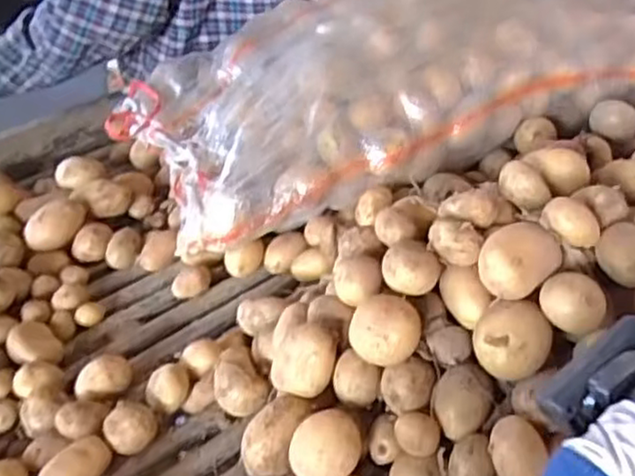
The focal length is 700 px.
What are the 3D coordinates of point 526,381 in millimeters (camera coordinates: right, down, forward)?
(146, 98, 480)

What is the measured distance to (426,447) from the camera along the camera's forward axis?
489mm

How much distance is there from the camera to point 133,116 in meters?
0.841

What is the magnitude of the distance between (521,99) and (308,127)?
0.759ft

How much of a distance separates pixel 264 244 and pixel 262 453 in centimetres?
25.1

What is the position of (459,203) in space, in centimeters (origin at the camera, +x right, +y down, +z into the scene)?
(11.2, -2.8, 53.3)

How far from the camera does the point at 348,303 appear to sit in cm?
54.1

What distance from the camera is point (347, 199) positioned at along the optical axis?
0.712 m

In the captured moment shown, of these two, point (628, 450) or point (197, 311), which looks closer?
point (628, 450)

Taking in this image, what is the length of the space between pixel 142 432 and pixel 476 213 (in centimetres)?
30.3

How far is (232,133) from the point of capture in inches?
28.83

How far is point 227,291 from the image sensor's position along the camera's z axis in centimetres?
70.5

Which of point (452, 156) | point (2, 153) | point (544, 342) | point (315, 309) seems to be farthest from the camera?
point (2, 153)

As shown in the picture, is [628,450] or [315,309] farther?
[315,309]

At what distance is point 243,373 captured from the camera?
57.7 cm

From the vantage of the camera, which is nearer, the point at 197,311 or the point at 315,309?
the point at 315,309

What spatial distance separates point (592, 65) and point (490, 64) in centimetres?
12.6

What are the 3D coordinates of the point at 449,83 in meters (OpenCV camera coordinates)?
(0.137, -0.160, 0.693)

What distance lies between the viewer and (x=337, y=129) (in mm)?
671

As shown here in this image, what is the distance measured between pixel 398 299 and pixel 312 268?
0.638 ft

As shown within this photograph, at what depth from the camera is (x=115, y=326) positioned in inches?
27.42

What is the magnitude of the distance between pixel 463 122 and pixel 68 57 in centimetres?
52.1

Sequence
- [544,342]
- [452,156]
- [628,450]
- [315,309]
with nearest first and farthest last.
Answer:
[628,450]
[544,342]
[315,309]
[452,156]
